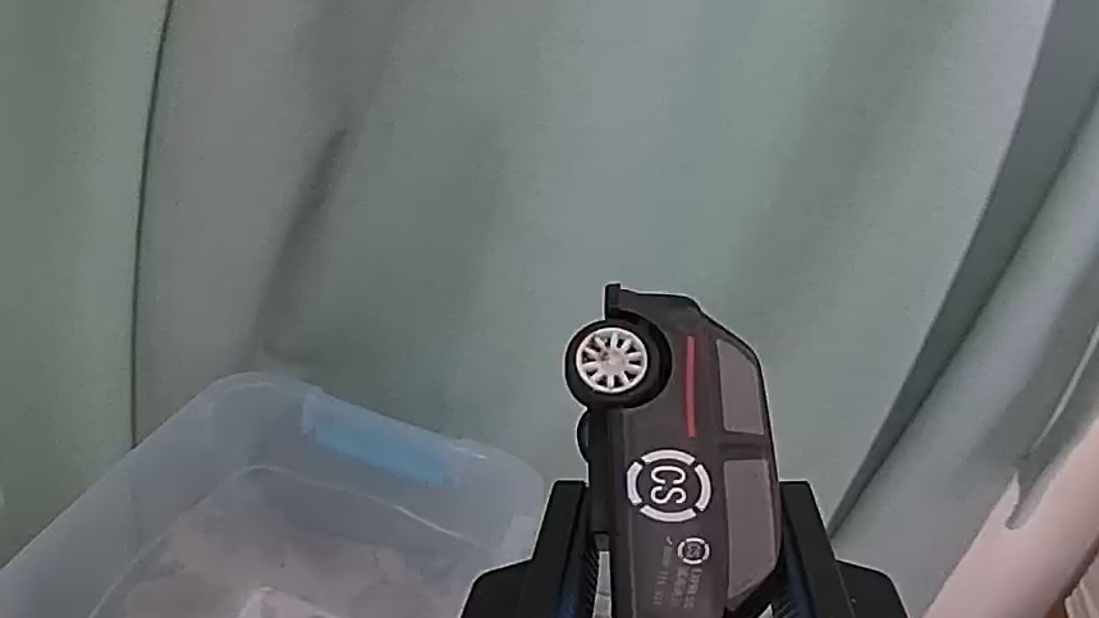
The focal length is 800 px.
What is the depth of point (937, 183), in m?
0.392
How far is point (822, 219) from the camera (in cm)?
41.7
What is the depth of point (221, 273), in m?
0.416
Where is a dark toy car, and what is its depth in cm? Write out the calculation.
Position in the image: (673, 436)
Edge pixels: (606, 545), (780, 537)
Size in pixels = √((780 - 606)² + (545 - 537)²) = 174 px
Real size ≈ 2.2 cm
Depth = focal length × real size / size in pixels = 800 × 2.2 / 174 = 10.1 cm
